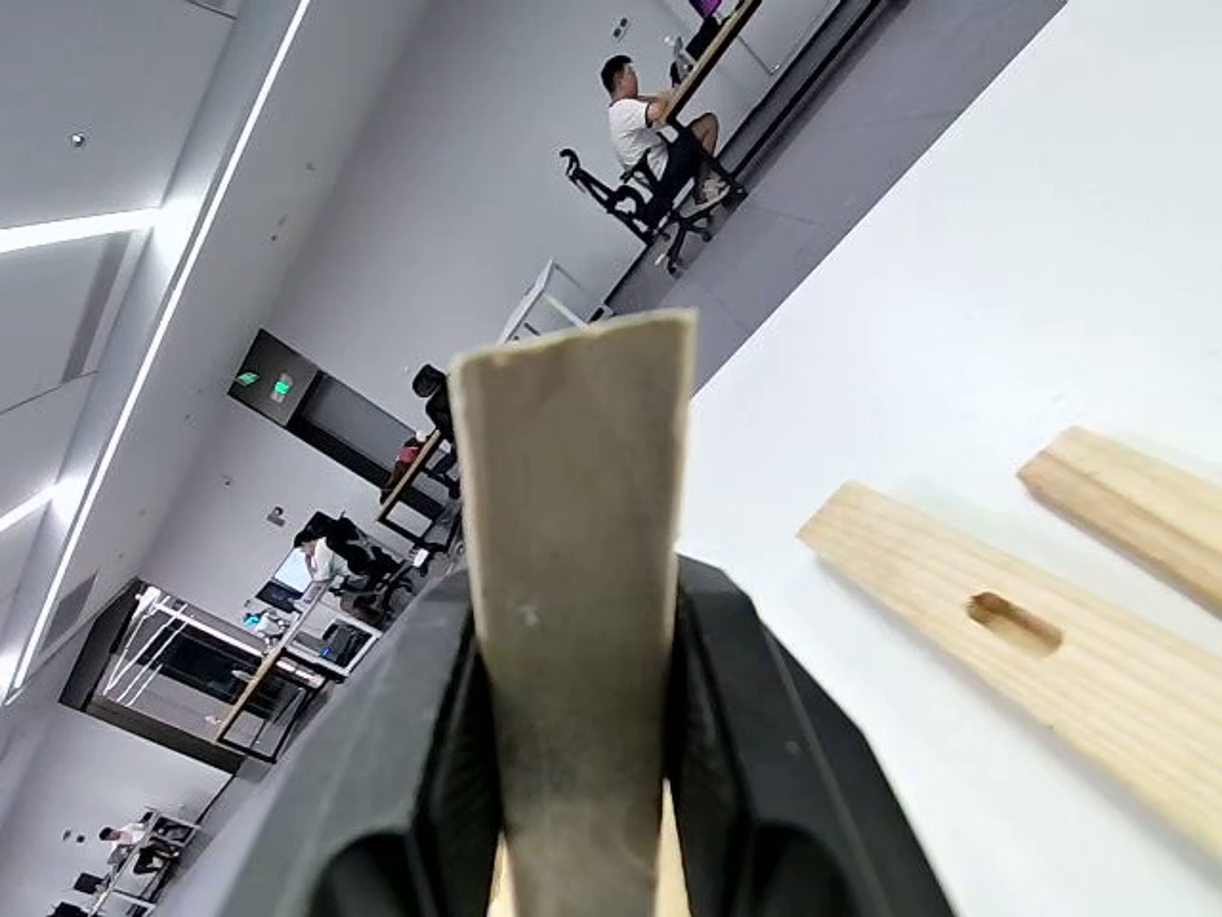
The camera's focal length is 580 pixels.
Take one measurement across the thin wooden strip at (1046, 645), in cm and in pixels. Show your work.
Physical size ≈ 3.9 cm
Opposite edges: (1008, 696), (1087, 593)
Apparent size = √((1087 - 1008)² + (696 - 593)²) = 130 px
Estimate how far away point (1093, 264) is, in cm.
24.8
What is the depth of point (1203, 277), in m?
0.20
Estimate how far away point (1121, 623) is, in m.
0.16
